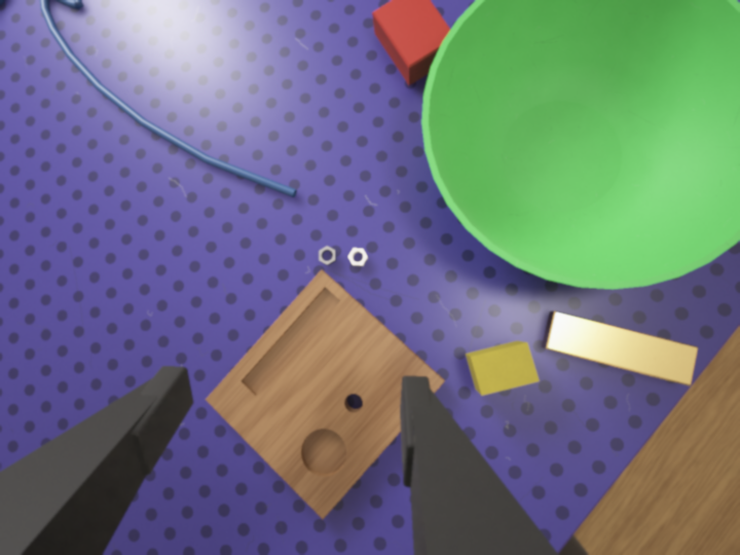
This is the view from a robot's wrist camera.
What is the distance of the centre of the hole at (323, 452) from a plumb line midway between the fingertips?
around 5 cm
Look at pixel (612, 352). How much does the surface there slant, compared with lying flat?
around 0°
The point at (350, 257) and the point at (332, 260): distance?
around 1 cm
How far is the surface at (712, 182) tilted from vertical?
around 35°
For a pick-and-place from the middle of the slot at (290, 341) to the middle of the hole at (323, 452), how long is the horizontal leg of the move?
around 6 cm
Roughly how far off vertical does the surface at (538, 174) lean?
around 90°
